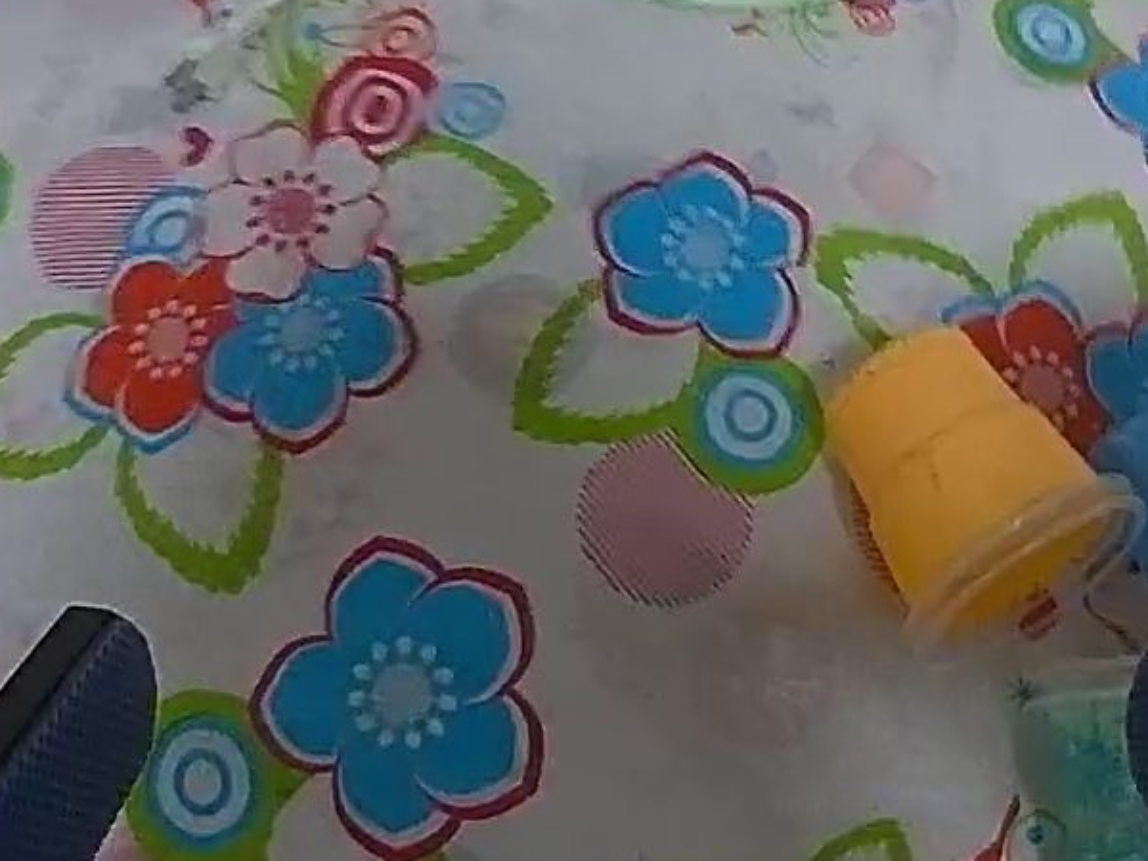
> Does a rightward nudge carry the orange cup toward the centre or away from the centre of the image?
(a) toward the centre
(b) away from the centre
(b) away from the centre
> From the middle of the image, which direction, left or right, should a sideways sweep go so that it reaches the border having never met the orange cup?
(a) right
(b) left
(b) left
